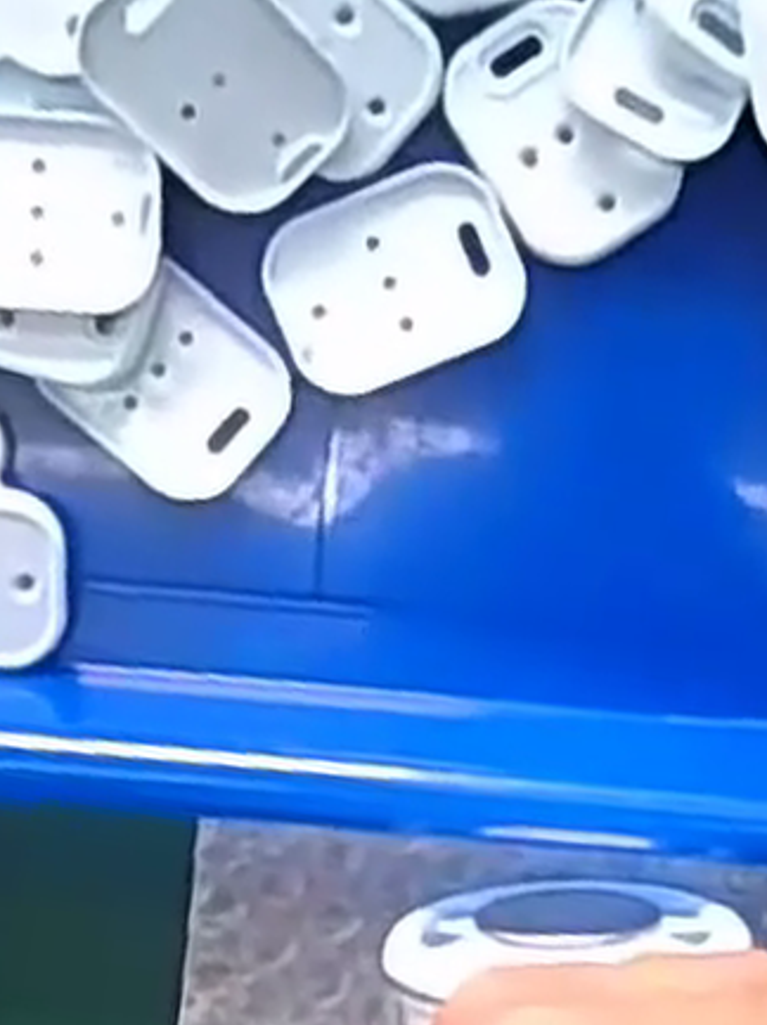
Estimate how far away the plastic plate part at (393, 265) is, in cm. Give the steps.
Endpoints: (278, 329), (509, 229)
True size ≈ 4.1 cm
Apparent size = sqrt((509 - 278)^2 + (329 - 229)^2) = 252 px
Focal length ≈ 1870 px
Distance from the camera = focal length * true size / apparent size = 1870 * 4.1 / 252 = 30.4 cm
